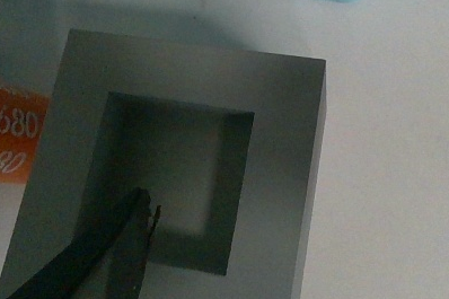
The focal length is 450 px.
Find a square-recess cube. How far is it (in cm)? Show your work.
Position in the image: (271, 176)
Endpoints: (37, 153), (309, 214)
Apparent size = √((309 − 37)² + (214 − 153)²) = 279 px
True size ≈ 9.5 cm
Depth = focal length × true size ÷ apparent size = 450 × 9.5 ÷ 279 = 15.3 cm
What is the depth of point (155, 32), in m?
0.244
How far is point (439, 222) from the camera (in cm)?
20.7
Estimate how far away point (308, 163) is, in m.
0.139
